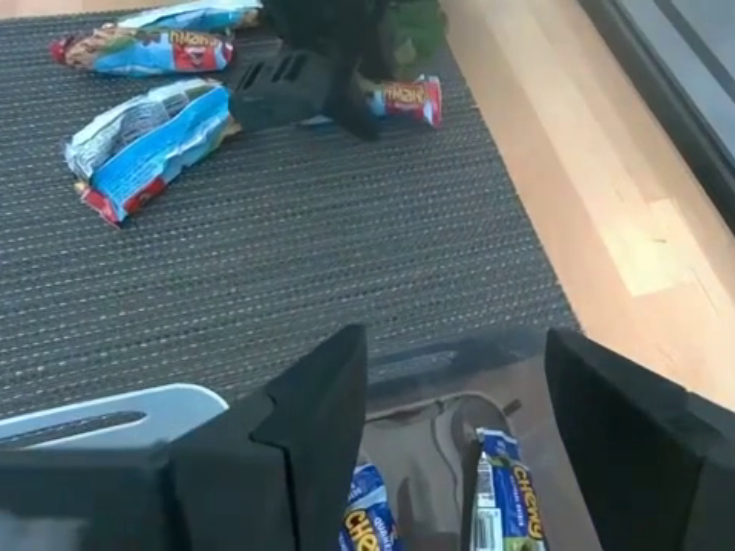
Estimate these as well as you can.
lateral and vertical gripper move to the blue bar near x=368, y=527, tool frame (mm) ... left: 30, down: 132
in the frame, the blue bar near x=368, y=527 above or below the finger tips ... below
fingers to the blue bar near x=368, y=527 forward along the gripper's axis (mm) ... 77
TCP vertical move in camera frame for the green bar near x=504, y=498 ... down
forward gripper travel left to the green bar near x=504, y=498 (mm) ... 87
